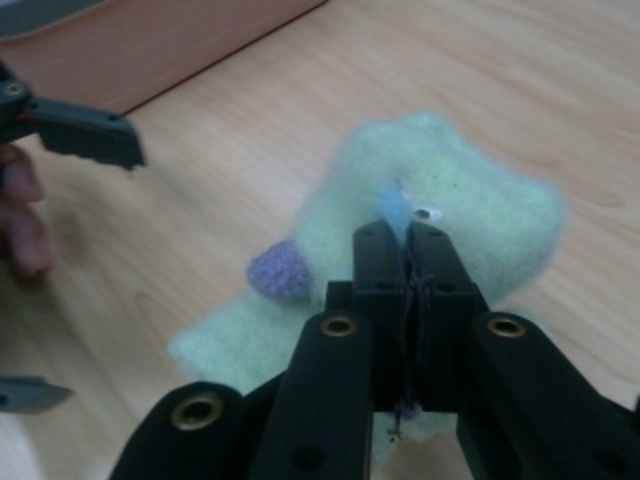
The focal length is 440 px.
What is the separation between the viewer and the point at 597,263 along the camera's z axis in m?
0.222

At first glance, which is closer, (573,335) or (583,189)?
(573,335)

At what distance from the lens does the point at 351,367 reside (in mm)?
60

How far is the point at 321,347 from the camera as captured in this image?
64 mm

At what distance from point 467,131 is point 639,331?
0.150 m

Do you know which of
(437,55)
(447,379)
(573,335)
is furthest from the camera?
(437,55)

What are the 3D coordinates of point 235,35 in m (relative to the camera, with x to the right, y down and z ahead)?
(-0.059, -0.144, 0.309)

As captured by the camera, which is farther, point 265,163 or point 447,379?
point 265,163

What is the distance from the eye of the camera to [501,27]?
329 millimetres

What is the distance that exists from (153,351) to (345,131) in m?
0.169

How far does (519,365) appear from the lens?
0.195ft

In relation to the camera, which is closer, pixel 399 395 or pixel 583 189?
pixel 399 395

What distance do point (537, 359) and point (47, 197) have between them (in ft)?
0.922

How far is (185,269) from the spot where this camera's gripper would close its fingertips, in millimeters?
151

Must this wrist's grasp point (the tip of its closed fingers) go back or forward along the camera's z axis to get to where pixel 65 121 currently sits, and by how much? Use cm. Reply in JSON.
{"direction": "forward", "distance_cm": 6.3}

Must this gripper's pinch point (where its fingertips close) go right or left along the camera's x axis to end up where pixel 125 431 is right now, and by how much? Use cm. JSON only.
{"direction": "left", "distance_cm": 10.2}

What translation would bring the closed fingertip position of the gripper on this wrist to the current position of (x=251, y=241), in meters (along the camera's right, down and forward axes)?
(-0.054, -0.006, 0.129)

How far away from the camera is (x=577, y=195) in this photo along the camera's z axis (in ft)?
0.803

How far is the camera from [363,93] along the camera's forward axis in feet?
0.972

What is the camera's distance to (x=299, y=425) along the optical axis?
5.1cm

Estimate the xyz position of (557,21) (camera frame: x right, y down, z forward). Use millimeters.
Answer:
(189, -175, 331)

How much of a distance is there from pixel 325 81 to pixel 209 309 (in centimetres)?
17.7

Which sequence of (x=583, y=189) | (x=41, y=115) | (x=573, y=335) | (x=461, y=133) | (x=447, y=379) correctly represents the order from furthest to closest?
1. (x=461, y=133)
2. (x=583, y=189)
3. (x=573, y=335)
4. (x=41, y=115)
5. (x=447, y=379)

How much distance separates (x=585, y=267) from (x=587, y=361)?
5.2 centimetres

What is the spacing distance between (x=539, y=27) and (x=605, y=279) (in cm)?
22.0

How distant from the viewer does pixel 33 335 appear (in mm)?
221

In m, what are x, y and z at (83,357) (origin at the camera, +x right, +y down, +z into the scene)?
(-0.111, 0.055, 0.214)
